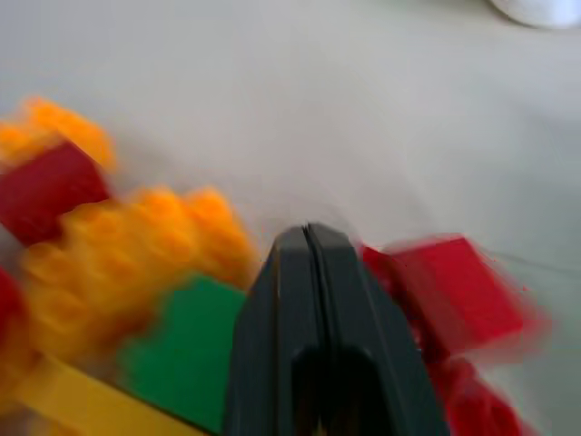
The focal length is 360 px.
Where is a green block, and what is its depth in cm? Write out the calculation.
Position in the image: (174, 368)
Opposite edges: (162, 408), (218, 283)
Size in the image = √((218 - 162)² + (408 - 283)²) = 137 px
Real size ≈ 3.7 cm
Depth = focal length · real size / size in the image = 360 · 3.7 / 137 = 9.7 cm
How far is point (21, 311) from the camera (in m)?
0.104
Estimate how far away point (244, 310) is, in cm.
6.6
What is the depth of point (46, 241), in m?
0.119
